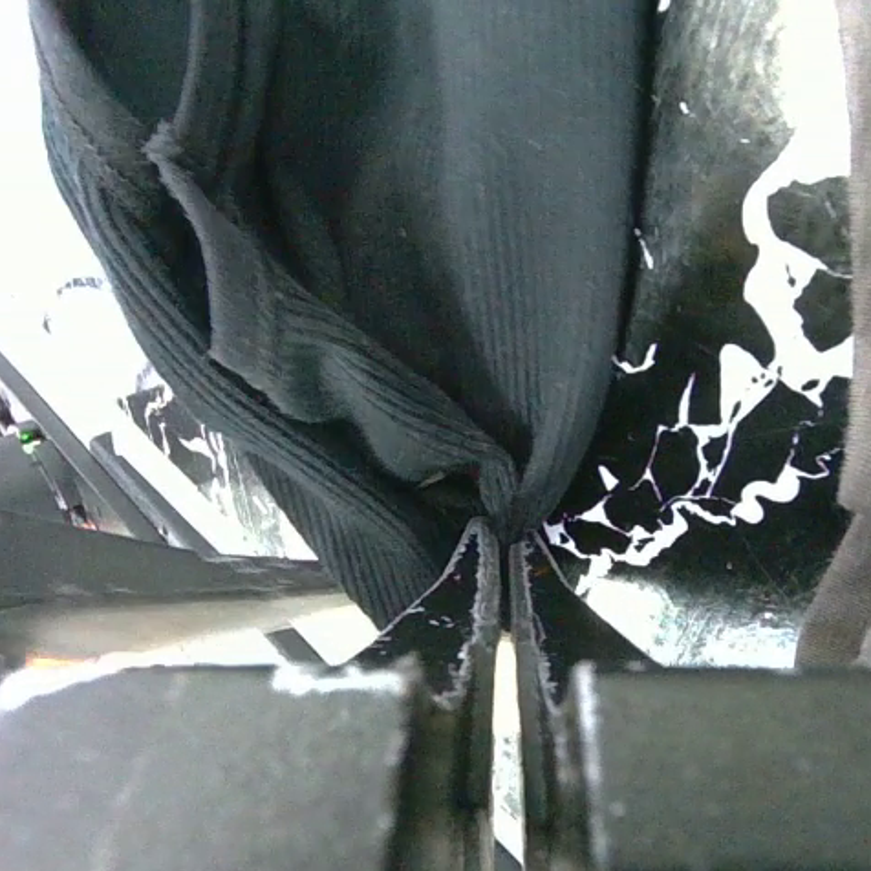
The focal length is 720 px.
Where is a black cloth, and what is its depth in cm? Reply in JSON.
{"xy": [352, 209], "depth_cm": 12.3}
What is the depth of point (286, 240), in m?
0.122
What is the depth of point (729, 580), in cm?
12.1
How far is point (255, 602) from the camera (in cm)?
14.1
